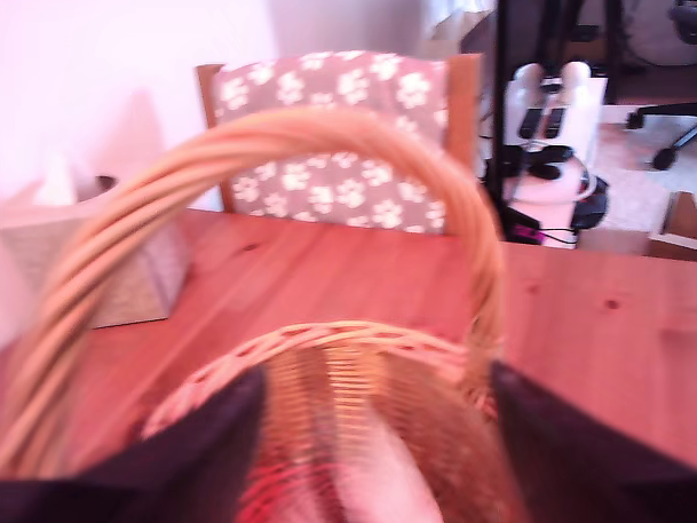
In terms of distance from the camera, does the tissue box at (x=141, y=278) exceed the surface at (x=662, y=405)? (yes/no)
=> Yes.
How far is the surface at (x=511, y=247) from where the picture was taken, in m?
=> 0.515 m.
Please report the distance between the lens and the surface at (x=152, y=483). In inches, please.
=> 3.1 in.
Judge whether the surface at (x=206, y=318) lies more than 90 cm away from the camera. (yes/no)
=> No.
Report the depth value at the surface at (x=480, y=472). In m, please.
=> 0.253 m.
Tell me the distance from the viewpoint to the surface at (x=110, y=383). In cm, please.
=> 44.5 cm.
